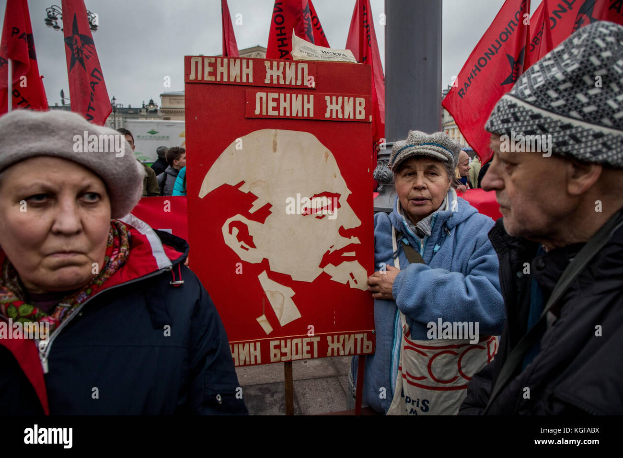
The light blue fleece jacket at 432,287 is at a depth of 1.41 meters.
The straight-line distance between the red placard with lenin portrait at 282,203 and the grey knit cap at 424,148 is 0.53 meters.
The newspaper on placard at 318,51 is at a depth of 1.57 meters.
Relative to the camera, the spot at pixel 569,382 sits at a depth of 0.85 meters.
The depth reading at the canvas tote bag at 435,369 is 1.44 meters.
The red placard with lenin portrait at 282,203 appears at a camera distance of 1.52 meters.
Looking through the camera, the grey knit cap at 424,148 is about 1.57 meters away.
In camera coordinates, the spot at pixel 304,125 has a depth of 1.53 meters.
